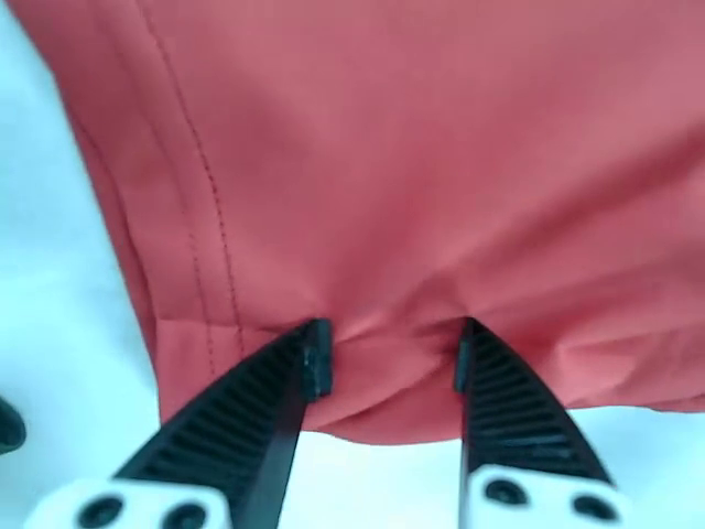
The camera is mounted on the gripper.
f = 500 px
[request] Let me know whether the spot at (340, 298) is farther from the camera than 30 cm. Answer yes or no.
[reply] No.
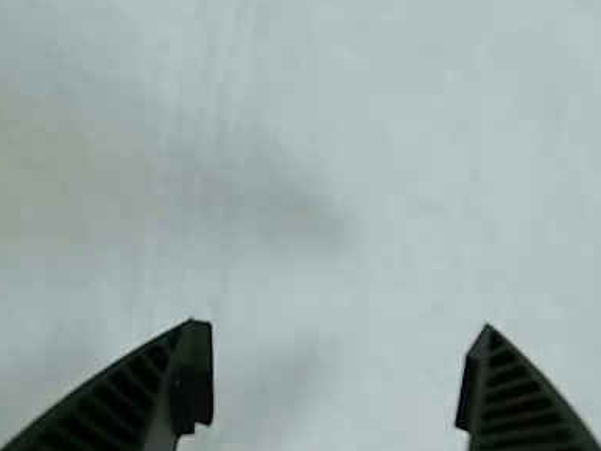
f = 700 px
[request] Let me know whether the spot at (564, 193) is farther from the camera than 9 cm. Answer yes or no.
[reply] Yes.
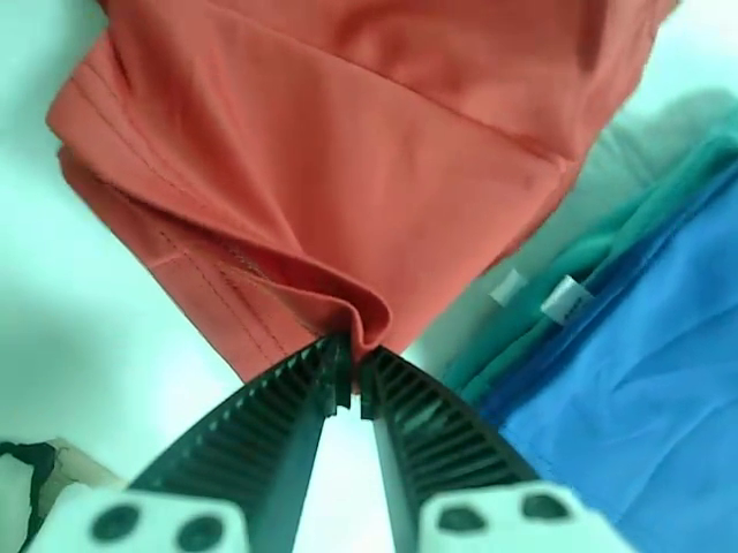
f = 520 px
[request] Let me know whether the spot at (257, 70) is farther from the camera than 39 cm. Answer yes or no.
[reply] No.
